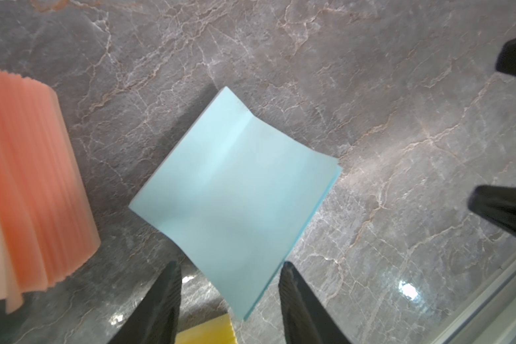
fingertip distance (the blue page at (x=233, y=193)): 3.7cm
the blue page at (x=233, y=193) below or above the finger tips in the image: above
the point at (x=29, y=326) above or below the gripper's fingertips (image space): below
